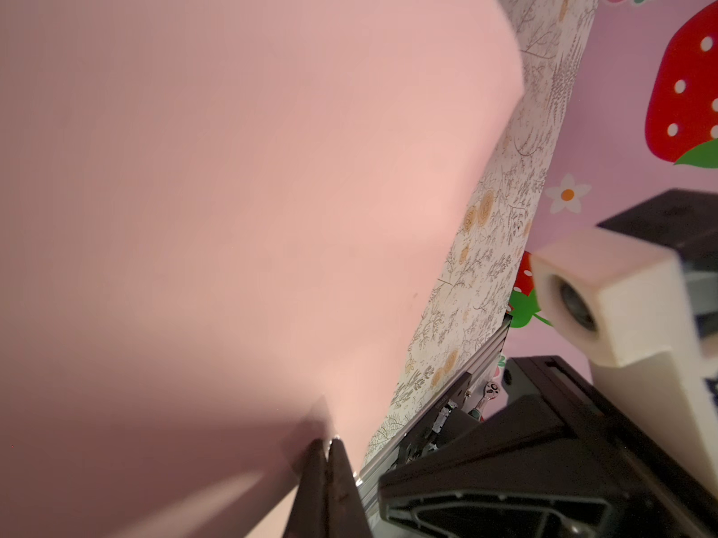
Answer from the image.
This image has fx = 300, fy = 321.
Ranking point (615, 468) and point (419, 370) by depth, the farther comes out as point (419, 370).
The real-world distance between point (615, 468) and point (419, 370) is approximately 25.3 cm.
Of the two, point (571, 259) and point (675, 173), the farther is point (675, 173).
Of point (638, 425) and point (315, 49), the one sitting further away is point (638, 425).
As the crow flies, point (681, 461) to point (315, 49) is 15.9 cm.
